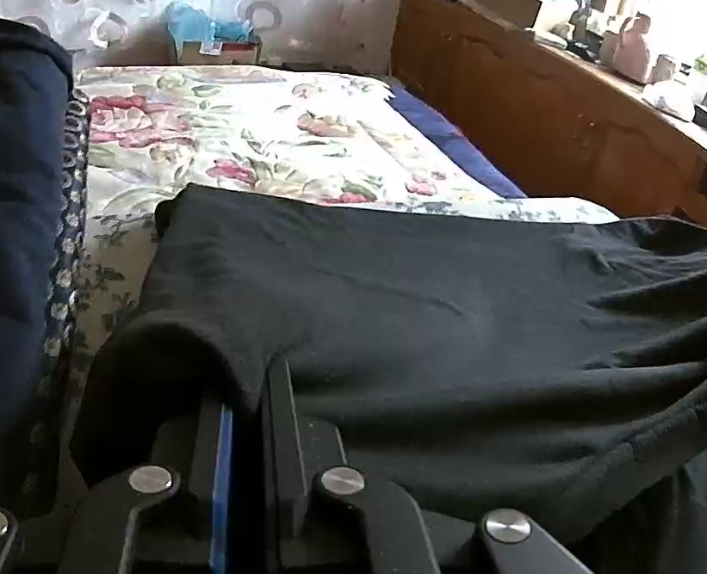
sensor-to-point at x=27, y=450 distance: 13 centimetres
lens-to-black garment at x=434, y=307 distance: 22 centimetres
